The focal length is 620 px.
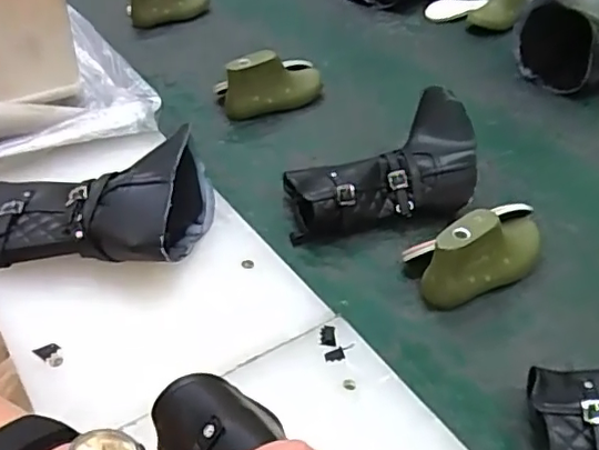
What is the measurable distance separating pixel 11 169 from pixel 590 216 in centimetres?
64.6

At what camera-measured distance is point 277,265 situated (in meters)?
0.575

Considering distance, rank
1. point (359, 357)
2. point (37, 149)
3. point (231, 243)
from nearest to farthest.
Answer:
point (359, 357)
point (231, 243)
point (37, 149)

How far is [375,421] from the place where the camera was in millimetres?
473

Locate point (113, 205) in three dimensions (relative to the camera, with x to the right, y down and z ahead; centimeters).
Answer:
(-16.2, -1.7, 53.0)

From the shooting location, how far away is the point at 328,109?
34.71 inches

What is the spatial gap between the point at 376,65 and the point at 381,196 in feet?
1.320

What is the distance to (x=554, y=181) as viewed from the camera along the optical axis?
0.768 meters

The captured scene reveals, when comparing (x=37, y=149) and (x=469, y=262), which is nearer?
(x=469, y=262)

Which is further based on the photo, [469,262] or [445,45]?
[445,45]

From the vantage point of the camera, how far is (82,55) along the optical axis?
31.89 inches

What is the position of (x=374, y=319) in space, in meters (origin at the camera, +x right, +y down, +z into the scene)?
(0.071, 0.090, 0.597)

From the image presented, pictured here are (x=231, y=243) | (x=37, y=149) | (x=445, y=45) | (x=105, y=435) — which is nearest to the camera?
(x=105, y=435)

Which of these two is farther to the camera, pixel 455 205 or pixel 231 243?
pixel 455 205

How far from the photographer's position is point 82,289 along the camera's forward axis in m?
0.547

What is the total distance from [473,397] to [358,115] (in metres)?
0.467

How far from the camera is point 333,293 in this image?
61.4cm

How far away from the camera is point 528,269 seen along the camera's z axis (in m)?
0.651

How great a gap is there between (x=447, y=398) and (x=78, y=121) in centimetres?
47.5

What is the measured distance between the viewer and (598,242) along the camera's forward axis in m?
0.704

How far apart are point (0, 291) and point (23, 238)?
54mm

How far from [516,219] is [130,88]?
477 millimetres

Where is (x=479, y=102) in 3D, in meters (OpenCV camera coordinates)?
(0.264, -0.180, 0.927)
